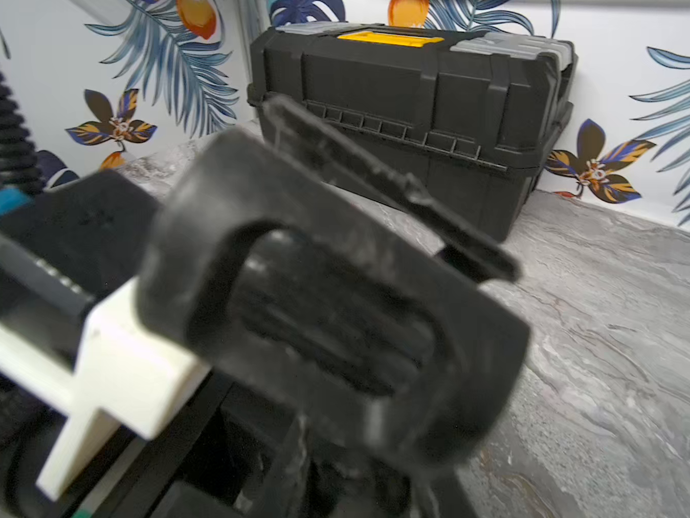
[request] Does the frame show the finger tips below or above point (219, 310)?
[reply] below
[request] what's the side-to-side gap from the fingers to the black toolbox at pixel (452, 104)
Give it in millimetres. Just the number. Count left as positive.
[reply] -86
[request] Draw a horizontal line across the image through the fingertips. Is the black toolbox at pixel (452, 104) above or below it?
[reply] above
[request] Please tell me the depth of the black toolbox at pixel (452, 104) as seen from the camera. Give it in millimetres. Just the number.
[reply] 348
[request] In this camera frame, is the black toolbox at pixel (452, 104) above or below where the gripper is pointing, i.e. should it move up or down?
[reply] up
